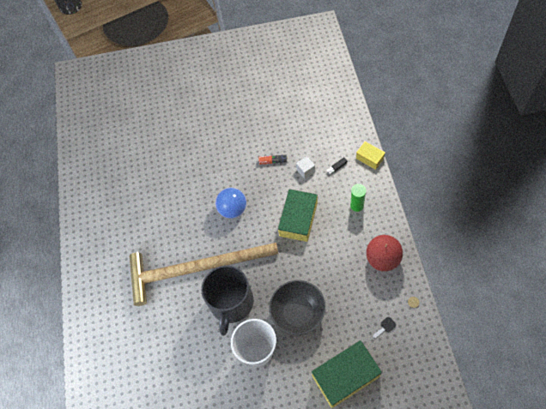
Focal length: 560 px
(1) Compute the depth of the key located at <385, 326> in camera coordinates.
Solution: The depth is 111.4 cm.
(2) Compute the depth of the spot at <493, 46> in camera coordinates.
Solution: The depth is 221.8 cm.
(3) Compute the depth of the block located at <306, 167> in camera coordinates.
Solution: The depth is 126.8 cm.
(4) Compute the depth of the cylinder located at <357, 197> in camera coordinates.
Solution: The depth is 118.2 cm.
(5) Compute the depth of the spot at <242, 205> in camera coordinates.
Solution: The depth is 121.9 cm.
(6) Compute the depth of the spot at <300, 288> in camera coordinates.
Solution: The depth is 115.3 cm.
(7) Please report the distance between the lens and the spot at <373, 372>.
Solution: Around 104.0 cm.
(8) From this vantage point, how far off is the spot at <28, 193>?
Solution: The camera is 207.4 cm from the spot at <28, 193>.
